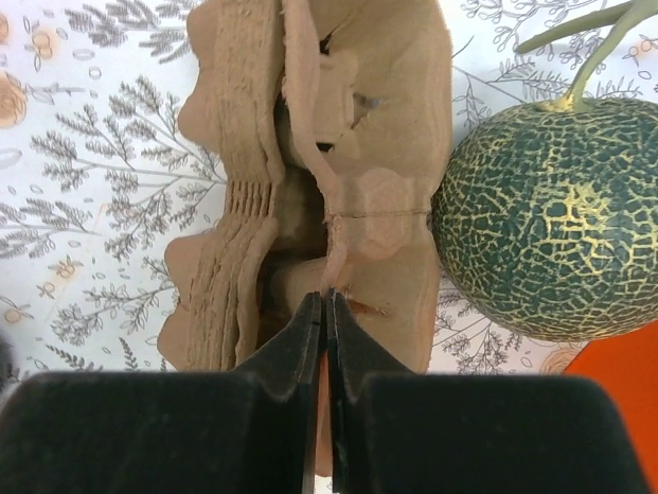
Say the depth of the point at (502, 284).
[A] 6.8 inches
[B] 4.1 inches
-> [A]
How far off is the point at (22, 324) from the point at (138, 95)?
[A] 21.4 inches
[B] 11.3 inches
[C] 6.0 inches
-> [C]
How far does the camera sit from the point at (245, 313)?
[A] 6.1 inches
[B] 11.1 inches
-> [A]
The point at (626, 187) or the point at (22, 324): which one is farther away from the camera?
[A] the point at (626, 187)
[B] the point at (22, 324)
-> [B]
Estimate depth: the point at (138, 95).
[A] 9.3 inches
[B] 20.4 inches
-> [A]
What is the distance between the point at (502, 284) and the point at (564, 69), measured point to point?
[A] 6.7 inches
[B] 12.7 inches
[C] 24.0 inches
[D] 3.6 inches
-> [A]
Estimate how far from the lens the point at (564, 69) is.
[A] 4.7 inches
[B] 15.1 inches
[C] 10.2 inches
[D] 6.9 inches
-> [C]
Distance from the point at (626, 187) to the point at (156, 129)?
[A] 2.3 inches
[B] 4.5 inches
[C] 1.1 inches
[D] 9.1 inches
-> [D]
